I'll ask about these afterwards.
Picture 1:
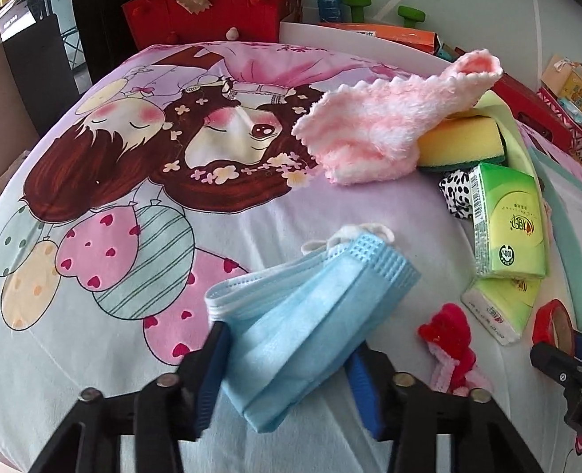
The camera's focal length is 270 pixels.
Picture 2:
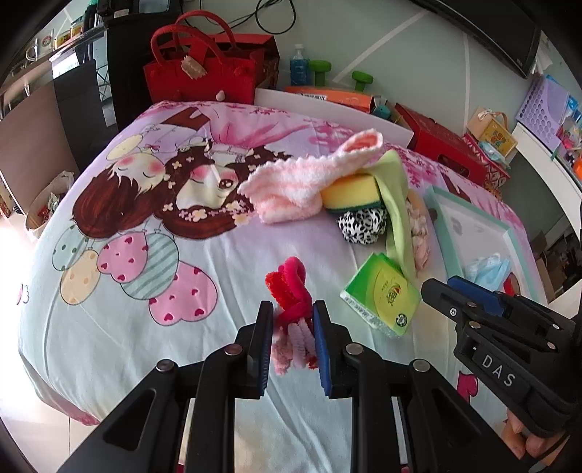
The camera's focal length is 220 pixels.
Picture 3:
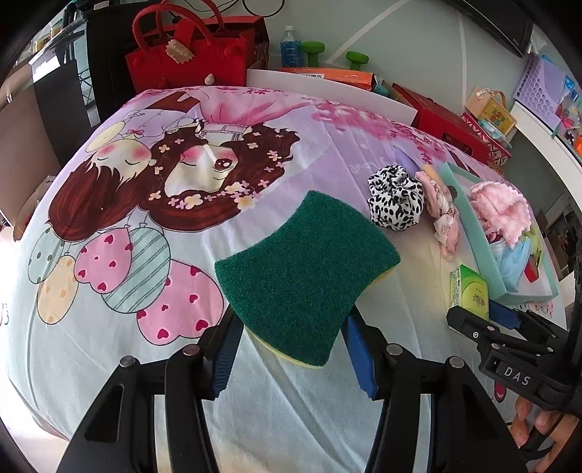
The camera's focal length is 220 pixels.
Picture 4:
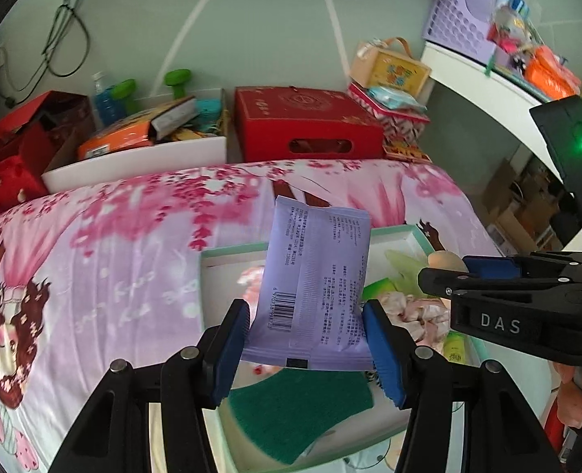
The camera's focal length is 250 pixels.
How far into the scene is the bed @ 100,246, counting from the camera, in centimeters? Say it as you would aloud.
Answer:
Twenty-seven centimetres.
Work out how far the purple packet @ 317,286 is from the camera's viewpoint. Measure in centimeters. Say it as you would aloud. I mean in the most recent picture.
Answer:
Eleven centimetres.
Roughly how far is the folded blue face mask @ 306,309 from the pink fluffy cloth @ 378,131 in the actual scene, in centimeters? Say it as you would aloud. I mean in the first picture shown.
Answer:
Twelve centimetres.
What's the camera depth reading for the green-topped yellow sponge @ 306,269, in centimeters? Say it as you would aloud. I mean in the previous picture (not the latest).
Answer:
Eleven centimetres.
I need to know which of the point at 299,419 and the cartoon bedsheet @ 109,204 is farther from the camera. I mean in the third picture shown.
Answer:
The cartoon bedsheet @ 109,204.
